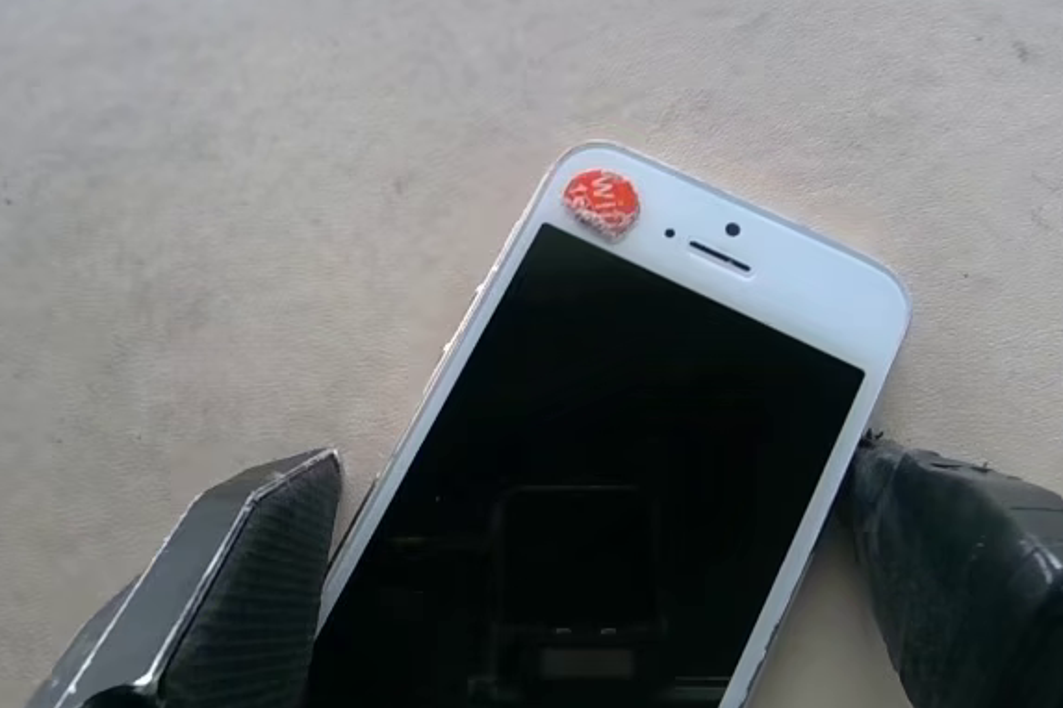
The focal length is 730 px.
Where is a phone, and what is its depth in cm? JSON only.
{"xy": [685, 316], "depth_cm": 10.7}
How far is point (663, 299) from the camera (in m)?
0.107
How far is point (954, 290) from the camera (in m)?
0.111
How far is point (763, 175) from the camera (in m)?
0.117
